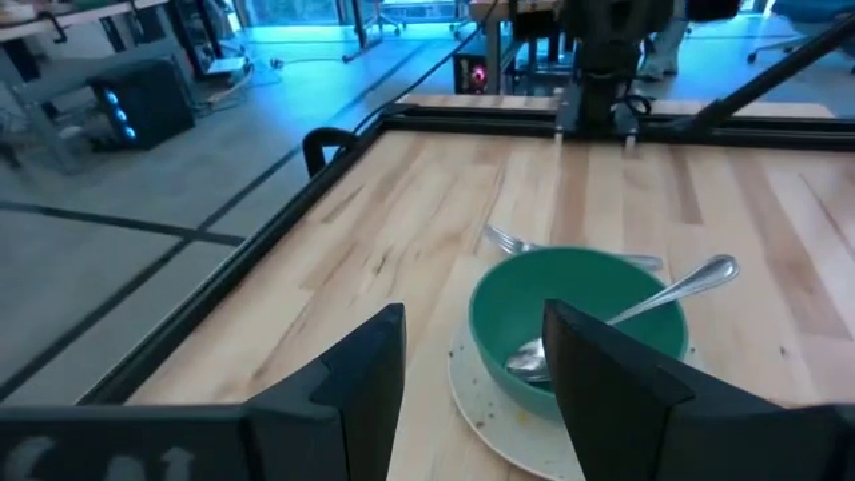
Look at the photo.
The pale speckled plate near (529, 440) is positioned to the gripper's right.
To point straight at the pale speckled plate, the robot's hand shifts in its camera picture down.
The lateral move that lines the hand up with the bowl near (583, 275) is 0.118 metres right.
